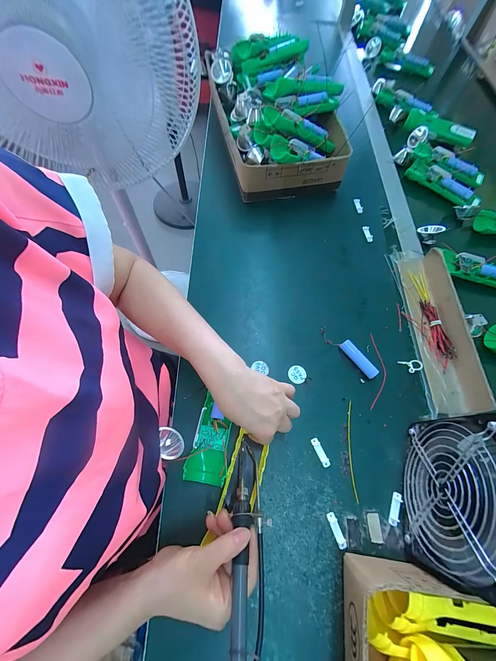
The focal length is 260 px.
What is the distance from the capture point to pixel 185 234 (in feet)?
4.976

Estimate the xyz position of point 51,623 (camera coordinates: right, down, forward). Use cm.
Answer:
(-14.7, 22.0, 19.5)

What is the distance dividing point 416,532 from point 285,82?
754 millimetres

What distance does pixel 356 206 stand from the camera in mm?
553

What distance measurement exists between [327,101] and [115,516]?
2.566ft

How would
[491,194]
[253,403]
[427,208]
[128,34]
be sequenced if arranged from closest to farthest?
[253,403]
[128,34]
[427,208]
[491,194]

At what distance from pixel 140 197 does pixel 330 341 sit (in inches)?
54.98

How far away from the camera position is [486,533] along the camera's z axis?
0.225m

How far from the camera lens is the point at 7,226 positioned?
17.4cm

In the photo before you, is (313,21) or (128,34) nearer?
(128,34)

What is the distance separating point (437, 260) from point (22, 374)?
585 mm

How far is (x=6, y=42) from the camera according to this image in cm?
32.8

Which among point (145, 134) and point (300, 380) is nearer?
point (300, 380)

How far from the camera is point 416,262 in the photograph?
0.486m

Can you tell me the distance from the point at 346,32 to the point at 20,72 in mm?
1192

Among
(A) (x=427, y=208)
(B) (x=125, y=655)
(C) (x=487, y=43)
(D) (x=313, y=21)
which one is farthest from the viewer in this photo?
(D) (x=313, y=21)

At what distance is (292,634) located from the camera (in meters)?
0.281

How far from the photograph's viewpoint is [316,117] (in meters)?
0.556

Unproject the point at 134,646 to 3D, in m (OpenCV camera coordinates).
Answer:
(-0.171, 0.475, 0.392)

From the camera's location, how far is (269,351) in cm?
41.0

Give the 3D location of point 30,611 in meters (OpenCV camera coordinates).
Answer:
(-0.139, 0.180, 0.166)

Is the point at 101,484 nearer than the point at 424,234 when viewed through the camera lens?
Yes

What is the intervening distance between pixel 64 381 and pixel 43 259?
0.095 m
